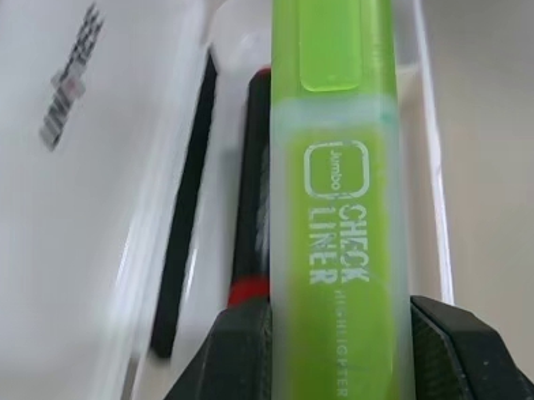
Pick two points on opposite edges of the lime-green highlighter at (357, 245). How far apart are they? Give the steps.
Real size ~ 2.5 cm
Endpoints: (270, 246), (406, 245)
Size in pixels = sqrt((406 - 270)**2 + (246 - 245)**2) = 136 px
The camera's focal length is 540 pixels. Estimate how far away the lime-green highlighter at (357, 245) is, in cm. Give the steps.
Depth = focal length * real size / size in pixels = 540 * 2.5 / 136 = 9.9 cm
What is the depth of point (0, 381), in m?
0.114
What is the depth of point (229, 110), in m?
0.201
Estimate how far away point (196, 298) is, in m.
0.164
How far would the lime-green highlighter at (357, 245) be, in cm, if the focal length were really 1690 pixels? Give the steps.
Depth = focal length * real size / size in pixels = 1690 * 2.5 / 136 = 31.1 cm
